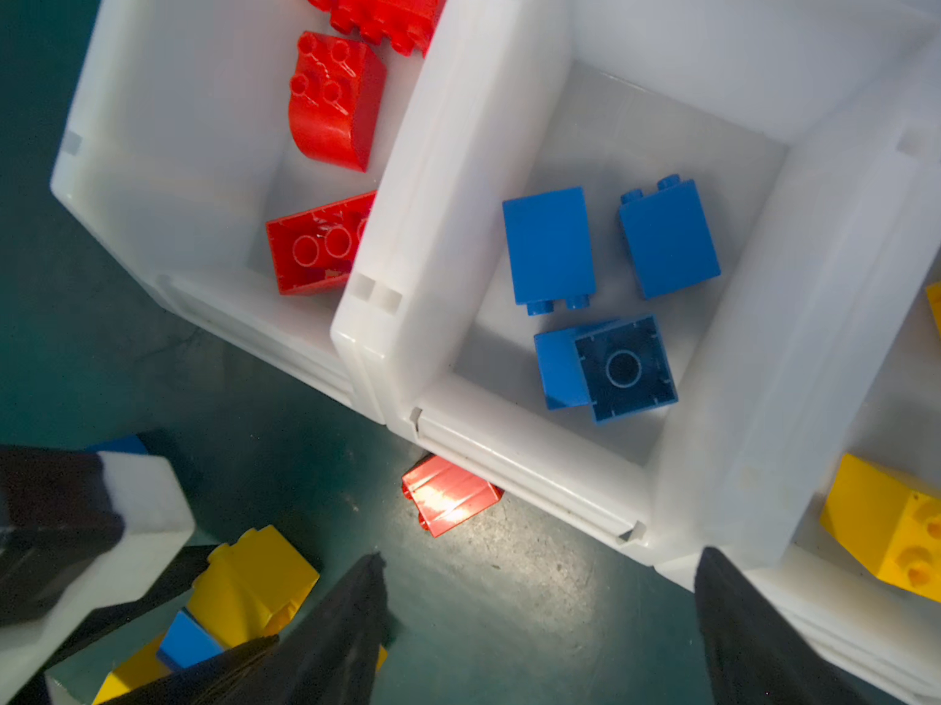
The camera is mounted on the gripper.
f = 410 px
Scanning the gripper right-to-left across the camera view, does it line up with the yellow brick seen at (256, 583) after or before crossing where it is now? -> After
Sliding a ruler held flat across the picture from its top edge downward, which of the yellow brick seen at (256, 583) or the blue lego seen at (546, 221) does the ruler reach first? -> The blue lego
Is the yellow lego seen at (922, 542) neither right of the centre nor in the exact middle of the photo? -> No
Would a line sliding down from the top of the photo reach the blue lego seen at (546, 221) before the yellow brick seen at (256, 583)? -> Yes
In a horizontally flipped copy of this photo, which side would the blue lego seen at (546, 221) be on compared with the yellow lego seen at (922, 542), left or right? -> Right
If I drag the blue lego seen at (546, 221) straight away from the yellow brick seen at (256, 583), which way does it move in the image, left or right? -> Right
